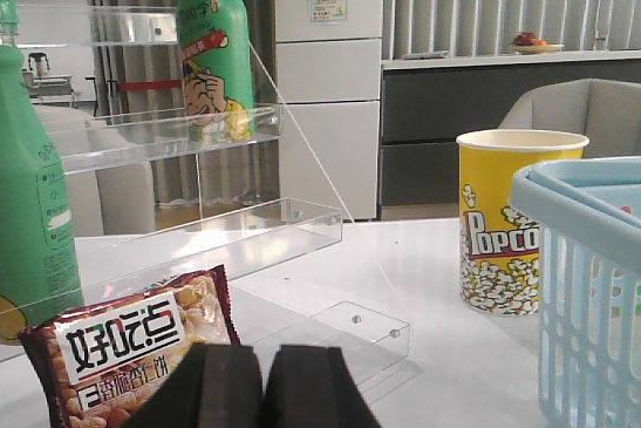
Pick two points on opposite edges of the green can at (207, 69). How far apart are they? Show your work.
Real span ≈ 6.2 cm
Endpoints: (183, 72), (249, 66)
Span in pixels = √((249 - 183)² + (72 - 66)²) = 66 px
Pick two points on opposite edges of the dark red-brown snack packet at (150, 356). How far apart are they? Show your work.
Real span ≈ 13.3 cm
Endpoints: (44, 392), (233, 328)
Span in pixels = √((233 - 44)² + (392 - 328)²) = 200 px
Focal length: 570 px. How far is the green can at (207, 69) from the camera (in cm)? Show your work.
Distance from the camera = focal length · real span / span in pixels = 570 · 6.2 / 66 = 53.5 cm
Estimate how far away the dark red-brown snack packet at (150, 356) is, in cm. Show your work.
Distance from the camera = focal length · real span / span in pixels = 570 · 13.3 / 200 = 37.9 cm
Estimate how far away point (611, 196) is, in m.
0.41
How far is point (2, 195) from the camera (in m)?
0.34
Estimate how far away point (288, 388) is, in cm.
9.6
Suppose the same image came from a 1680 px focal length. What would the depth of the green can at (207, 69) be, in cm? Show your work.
Distance from the camera = focal length · real span / span in pixels = 1680 · 6.2 / 66 = 157.8 cm
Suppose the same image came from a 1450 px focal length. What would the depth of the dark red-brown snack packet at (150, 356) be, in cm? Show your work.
Distance from the camera = focal length · real span / span in pixels = 1450 · 13.3 / 200 = 96.4 cm
